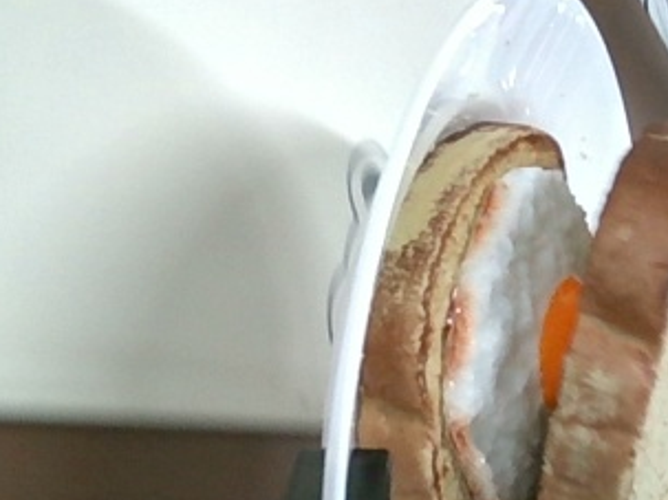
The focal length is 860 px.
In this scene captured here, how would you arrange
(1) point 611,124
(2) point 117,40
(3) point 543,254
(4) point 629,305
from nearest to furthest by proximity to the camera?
(4) point 629,305 < (3) point 543,254 < (2) point 117,40 < (1) point 611,124

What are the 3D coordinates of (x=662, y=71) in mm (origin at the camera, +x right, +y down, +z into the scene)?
(313, -170, 784)

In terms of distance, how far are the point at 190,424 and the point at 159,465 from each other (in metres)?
0.01

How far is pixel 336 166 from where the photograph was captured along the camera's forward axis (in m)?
0.32

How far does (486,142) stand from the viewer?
19.6 centimetres

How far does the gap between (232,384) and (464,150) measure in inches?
4.44

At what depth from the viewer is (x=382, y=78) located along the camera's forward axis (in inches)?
13.66

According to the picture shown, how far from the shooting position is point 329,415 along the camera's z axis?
0.469 ft

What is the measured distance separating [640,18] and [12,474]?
67.4 centimetres

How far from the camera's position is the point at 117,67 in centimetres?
23.4

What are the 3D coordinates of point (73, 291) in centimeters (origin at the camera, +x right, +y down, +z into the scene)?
(-6.5, 1.0, 22.0)

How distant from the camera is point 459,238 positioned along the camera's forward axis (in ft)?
0.59

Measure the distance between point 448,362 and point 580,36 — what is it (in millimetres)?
103

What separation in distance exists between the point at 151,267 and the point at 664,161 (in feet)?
0.46

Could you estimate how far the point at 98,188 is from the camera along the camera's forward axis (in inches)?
8.95

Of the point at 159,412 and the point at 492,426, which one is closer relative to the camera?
the point at 492,426

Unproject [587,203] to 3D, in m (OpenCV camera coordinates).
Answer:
(0.076, -0.014, 0.252)

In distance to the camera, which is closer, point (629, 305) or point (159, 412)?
point (629, 305)

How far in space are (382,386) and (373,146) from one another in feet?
0.58

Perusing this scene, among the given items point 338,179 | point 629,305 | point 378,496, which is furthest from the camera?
point 338,179

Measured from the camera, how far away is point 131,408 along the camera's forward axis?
234 millimetres

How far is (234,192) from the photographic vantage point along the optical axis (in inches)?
10.66

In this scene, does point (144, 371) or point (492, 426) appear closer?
point (492, 426)
